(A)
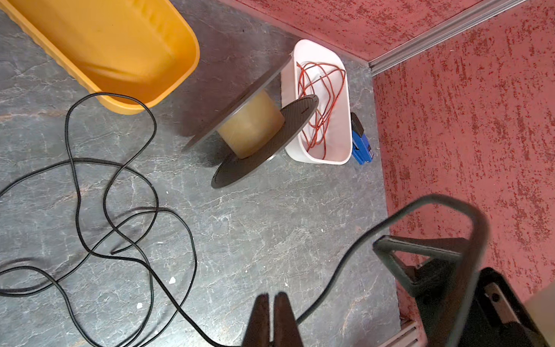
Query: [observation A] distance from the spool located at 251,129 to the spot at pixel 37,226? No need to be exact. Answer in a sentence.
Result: The distance is about 27cm.
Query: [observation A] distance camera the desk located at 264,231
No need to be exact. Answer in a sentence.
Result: Its depth is about 49cm.
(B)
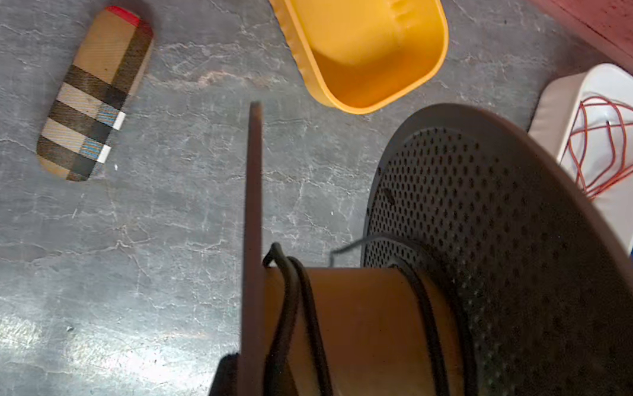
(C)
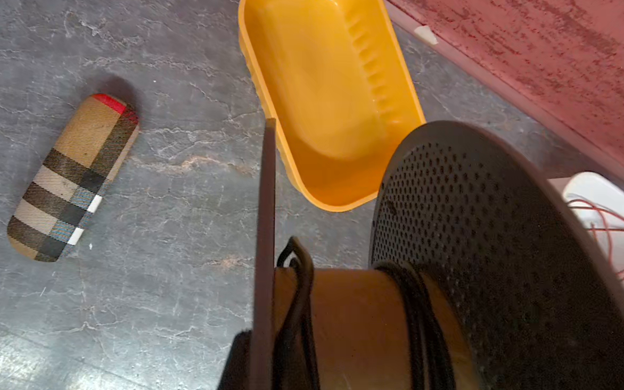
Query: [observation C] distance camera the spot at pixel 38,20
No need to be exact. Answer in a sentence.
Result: Its depth is about 31cm.
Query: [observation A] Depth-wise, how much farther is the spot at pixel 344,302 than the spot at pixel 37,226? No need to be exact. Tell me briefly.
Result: 30cm more distance.
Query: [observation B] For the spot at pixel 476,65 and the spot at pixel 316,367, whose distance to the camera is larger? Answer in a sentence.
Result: The spot at pixel 476,65 is the more distant one.
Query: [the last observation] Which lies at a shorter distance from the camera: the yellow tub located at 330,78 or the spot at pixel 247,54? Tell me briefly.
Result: The spot at pixel 247,54, I think.
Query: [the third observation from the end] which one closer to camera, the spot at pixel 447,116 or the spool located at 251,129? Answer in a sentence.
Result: The nearer one is the spool located at 251,129.
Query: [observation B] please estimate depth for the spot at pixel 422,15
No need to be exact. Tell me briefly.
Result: Depth: 46cm.
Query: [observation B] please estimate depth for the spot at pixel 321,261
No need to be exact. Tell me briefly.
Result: Close to 49cm.
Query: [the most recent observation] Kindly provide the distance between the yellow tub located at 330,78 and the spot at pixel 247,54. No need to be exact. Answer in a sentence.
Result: They're about 13cm apart.
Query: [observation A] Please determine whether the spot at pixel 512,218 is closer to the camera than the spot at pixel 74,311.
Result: no
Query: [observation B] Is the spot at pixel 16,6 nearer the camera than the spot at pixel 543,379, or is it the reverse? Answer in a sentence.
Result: It looks like the spot at pixel 543,379 is nearer.
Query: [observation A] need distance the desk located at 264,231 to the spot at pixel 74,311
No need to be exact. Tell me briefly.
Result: approx 29cm
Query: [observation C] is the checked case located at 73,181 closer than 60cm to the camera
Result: yes
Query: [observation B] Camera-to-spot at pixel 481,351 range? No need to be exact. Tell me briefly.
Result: Estimated at 12cm.
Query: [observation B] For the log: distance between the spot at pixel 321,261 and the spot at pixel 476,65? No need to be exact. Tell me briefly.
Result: Estimated: 31cm.
